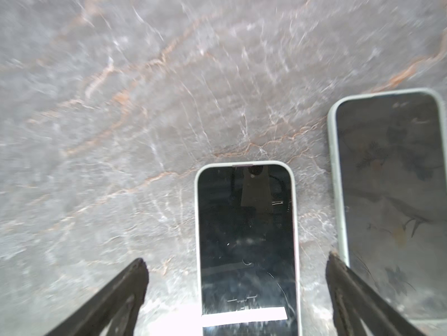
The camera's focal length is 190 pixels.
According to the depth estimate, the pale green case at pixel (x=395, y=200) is 5.0 inches from the camera.
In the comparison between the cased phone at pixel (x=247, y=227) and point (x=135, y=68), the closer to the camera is the cased phone at pixel (x=247, y=227).
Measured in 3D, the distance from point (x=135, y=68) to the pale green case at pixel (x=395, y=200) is 8.8 inches.
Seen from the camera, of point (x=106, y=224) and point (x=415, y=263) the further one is point (x=106, y=224).
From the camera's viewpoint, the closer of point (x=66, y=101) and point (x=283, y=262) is point (x=283, y=262).
